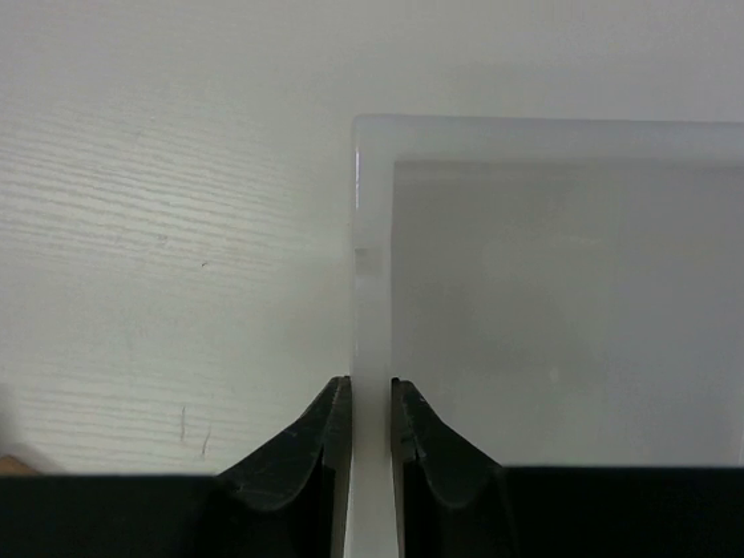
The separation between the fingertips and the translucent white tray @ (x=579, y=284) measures 11.7 cm.
